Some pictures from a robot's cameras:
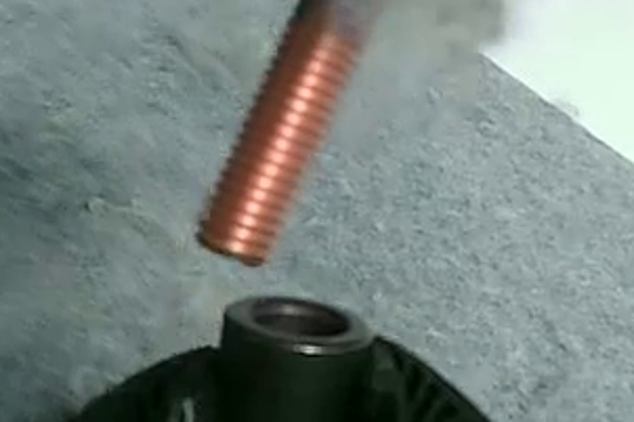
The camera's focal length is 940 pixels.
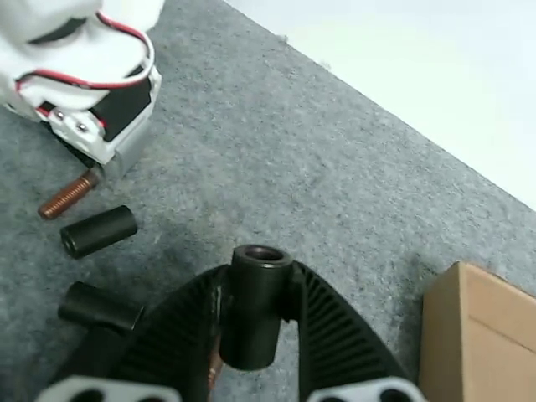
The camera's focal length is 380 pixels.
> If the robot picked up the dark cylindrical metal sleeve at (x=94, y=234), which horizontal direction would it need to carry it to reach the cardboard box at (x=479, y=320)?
right
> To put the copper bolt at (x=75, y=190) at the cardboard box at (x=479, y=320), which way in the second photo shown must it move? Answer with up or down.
down
